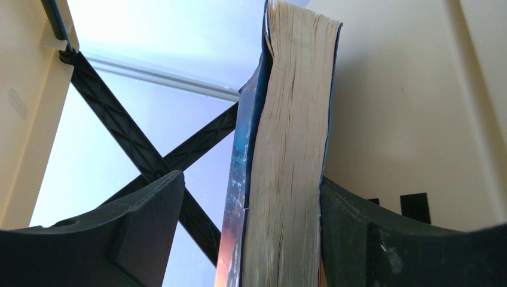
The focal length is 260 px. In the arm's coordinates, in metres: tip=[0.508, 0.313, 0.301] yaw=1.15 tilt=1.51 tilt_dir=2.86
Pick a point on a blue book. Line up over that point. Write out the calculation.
Blue book: at (287, 149)
Where the gripper would land: (319, 191)
Offset right in the image: about 0.036 m, after correcting for the viewing angle (in raw pixels, the point is left of the landing spot)
Offset up in the image: about 0.001 m
Image right, in the arm's axes = (cos(yaw), sin(yaw)) = (cos(1.15), sin(1.15)) = (0.408, 0.913)
Image up, in the arm's axes = (-sin(yaw), cos(yaw)) = (-0.913, 0.408)
Move = offset right * image right + offset up * image up = 0.036 * (0.408, 0.913) + 0.001 * (-0.913, 0.408) = (0.014, 0.033) m
Target = tip + move = (0.508, 0.313) + (0.014, 0.033) = (0.522, 0.346) m
Length of the move = sqrt(0.014^2 + 0.033^2) = 0.036 m
Lined up before the move (within 0.02 m)? 0.036 >= 0.02, so no
